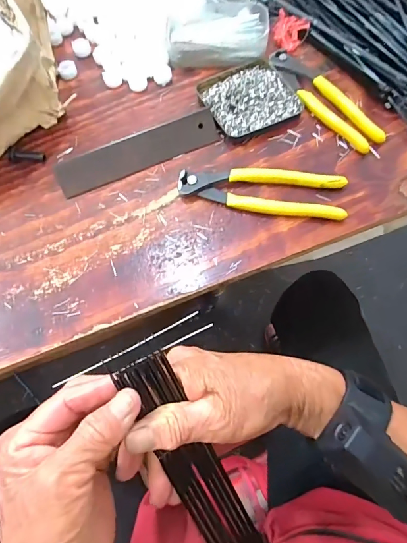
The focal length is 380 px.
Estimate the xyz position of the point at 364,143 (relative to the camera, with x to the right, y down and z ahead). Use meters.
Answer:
(0.169, -0.134, 0.398)

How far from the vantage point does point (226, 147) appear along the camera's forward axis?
41.8 centimetres

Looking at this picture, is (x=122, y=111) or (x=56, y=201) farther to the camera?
(x=122, y=111)

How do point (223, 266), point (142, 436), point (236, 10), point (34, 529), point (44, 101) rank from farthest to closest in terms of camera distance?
point (236, 10) → point (44, 101) → point (223, 266) → point (142, 436) → point (34, 529)

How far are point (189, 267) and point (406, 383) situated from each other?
33.09 inches

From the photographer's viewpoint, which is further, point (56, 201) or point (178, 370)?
point (56, 201)

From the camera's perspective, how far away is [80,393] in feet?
0.760

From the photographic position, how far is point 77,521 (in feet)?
0.656

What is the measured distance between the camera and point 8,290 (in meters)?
0.366

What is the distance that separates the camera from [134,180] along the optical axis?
40.8 centimetres

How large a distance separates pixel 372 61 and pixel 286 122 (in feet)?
0.388

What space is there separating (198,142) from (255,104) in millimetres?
80

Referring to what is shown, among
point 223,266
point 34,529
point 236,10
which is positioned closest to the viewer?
point 34,529

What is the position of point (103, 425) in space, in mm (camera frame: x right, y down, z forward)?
(-58, 89, 220)

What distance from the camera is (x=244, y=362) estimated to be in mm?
253

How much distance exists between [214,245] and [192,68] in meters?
0.237

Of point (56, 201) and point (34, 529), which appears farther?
point (56, 201)

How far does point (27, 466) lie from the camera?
214mm

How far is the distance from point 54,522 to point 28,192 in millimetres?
324

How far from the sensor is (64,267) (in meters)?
0.373

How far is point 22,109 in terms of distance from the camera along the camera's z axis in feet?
1.329

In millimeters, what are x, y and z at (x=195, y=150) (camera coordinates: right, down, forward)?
(-9, -133, 418)
